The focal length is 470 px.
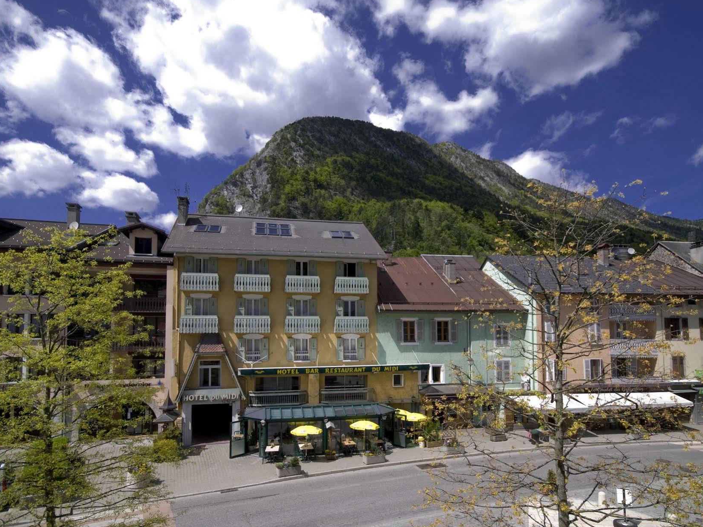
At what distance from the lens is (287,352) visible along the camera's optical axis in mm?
29555

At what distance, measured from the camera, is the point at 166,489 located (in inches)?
777

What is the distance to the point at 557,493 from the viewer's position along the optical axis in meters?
7.95

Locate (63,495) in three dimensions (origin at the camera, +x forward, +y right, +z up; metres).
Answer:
(9.82, -5.98, -4.83)

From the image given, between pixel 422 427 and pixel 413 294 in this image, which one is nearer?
pixel 422 427

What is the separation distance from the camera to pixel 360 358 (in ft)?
101

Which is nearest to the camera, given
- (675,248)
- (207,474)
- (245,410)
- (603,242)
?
(603,242)

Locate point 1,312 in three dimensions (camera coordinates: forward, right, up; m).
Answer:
(10.70, -7.92, -1.12)

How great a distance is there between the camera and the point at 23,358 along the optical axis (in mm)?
10401

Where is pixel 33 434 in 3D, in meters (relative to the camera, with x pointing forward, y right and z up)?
(11.56, -7.76, -4.19)

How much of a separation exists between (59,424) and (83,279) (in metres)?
3.27

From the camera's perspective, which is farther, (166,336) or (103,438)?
(166,336)

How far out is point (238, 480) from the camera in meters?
22.1

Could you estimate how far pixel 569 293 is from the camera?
9.63 meters

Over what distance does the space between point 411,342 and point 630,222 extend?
24.0 meters

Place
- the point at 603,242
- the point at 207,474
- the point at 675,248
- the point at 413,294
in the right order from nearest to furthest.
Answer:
the point at 603,242 < the point at 207,474 < the point at 413,294 < the point at 675,248

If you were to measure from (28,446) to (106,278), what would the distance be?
394 cm

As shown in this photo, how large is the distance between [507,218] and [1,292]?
30.6 meters

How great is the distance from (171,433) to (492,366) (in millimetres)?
21254

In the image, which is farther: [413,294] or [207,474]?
[413,294]

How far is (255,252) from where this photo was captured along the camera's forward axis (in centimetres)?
2887

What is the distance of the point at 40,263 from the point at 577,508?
12.1 meters

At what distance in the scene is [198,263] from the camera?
95.2 ft
